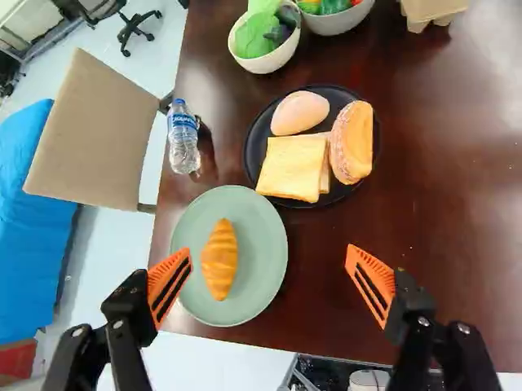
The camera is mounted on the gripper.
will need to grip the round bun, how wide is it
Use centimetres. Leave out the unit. 7.0
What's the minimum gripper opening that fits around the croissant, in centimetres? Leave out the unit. 6.7
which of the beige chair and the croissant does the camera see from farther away beige chair
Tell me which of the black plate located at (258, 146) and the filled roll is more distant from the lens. black plate
